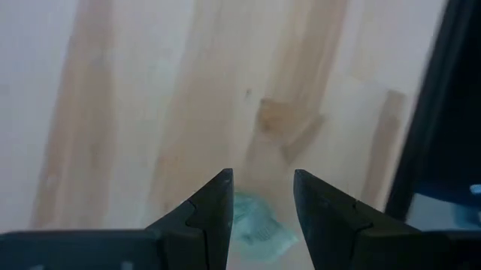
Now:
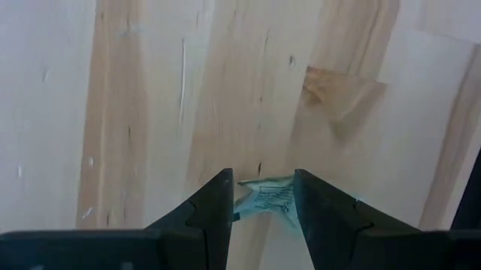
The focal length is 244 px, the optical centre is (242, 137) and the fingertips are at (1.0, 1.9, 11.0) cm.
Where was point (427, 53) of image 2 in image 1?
[355, 94]
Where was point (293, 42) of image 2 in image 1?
[250, 76]
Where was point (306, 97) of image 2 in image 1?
[260, 124]
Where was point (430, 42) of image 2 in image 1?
[355, 86]
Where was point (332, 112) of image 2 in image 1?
[283, 137]
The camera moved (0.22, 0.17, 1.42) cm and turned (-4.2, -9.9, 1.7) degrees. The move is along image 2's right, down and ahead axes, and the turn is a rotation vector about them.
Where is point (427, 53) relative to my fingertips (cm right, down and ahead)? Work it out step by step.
In image 1: (355, 94)
Lens distortion: small, but the shift is too small to rely on once the turn is undone
Depth by eye ≈ 11.3 cm
Right of the camera = (x − centre x) × depth / focal length = (427 − 242) × 11.3 / 244 = 8.6 cm
Down from the camera = (y − centre y) × depth / focal length = (53 − 137) × 11.3 / 244 = -3.9 cm
From the fingertips = (right, down, depth) − fingertips = (8.6, -3.9, 11.3) − (1.0, 1.9, 11.0) = (7.6, -5.8, 0.3) cm
If I closed now, would that point be between the fingertips? no
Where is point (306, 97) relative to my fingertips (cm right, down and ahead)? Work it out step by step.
In image 1: (260, 124)
Lens distortion: small
Corrected for the turn = (260, 124) rotated by (4.2, 9.9, -1.7) degrees = (303, 104)
Shift in y = 104 − 97 = 7 px, too small to triangulate
Depth by eye ≈ 11.3 cm
Right of the camera = (x − centre x) × depth / focal length = (306 − 242) × 11.3 / 244 = 3.0 cm
Down from the camera = (y − centre y) × depth / focal length = (97 − 137) × 11.3 / 244 = -1.9 cm
From the fingertips = (right, down, depth) − fingertips = (3.0, -1.9, 11.3) − (1.0, 1.9, 11.0) = (2.0, -3.8, 0.3) cm
If I closed now, would that point be between the fingertips? no
